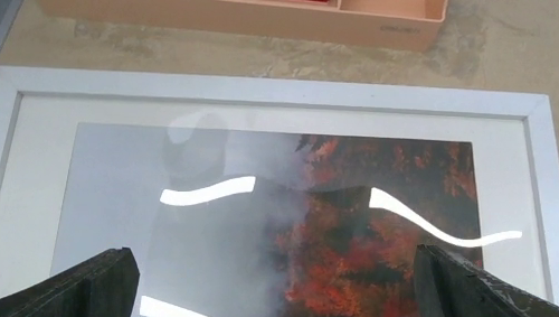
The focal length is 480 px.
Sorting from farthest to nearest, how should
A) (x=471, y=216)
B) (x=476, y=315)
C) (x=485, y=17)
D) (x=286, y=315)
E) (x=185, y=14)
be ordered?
(x=485, y=17) → (x=185, y=14) → (x=471, y=216) → (x=286, y=315) → (x=476, y=315)

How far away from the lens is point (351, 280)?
33.8 cm

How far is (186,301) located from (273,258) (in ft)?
0.22

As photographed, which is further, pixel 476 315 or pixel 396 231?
pixel 396 231

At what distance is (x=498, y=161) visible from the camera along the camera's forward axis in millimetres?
372

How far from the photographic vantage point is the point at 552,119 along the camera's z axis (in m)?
0.39

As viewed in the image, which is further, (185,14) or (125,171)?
(185,14)

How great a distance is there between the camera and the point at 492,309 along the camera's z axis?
0.10 metres

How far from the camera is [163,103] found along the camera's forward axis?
38.4cm

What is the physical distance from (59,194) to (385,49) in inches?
11.06

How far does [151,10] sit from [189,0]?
0.04m

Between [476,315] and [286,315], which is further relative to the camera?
[286,315]

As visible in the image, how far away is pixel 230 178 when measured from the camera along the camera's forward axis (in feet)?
1.19

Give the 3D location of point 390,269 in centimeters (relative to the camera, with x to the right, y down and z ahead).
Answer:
(8.0, 8.0, 34.1)

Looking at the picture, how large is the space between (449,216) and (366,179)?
0.226 feet

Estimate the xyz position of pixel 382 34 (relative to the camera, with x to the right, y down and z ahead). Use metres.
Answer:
(0.084, -0.100, 0.389)

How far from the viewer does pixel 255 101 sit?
1.262 ft

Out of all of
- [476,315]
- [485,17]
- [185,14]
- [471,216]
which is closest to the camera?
[476,315]

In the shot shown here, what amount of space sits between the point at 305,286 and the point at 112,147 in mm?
178

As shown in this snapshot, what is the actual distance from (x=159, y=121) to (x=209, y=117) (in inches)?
1.53

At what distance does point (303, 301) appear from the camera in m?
0.33

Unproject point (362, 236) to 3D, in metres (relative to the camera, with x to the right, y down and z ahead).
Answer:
(0.061, 0.058, 0.349)

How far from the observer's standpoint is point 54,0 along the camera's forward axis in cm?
39.1
